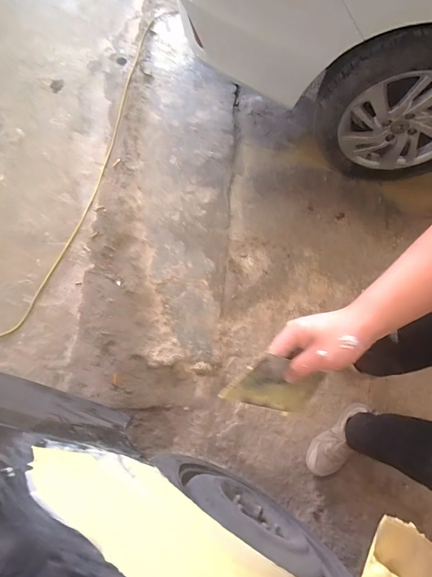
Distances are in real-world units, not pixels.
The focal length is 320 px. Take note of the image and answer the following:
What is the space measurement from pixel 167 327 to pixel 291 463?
2.186ft

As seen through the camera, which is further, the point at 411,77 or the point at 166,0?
the point at 166,0

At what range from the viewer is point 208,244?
1.333 m

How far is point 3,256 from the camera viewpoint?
4.301 feet

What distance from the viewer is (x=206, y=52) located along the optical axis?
3.568 feet

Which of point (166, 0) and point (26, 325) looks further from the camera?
point (166, 0)

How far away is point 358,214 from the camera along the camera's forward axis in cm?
143.6

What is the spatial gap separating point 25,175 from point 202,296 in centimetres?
96.5

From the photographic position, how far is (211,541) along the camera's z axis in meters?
0.424

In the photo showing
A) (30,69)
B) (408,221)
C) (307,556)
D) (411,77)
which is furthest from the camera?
(30,69)

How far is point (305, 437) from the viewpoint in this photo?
1145 mm

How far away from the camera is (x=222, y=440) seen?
113.5cm

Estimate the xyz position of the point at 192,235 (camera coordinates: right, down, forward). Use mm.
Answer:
(-99, -223, 1336)

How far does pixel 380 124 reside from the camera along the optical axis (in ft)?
3.838

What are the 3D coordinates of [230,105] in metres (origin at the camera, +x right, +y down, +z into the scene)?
(0.073, -0.894, 1.548)

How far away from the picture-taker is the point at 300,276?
1307 millimetres

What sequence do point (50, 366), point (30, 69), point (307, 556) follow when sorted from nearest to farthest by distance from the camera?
point (307, 556), point (50, 366), point (30, 69)

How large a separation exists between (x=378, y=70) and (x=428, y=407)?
1176mm

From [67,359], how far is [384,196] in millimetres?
1516

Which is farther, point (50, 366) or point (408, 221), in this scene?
point (408, 221)

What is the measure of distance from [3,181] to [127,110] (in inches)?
25.92

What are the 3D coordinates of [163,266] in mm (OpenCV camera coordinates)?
(-217, -93, 1312)

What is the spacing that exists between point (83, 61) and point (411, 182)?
1.712 metres
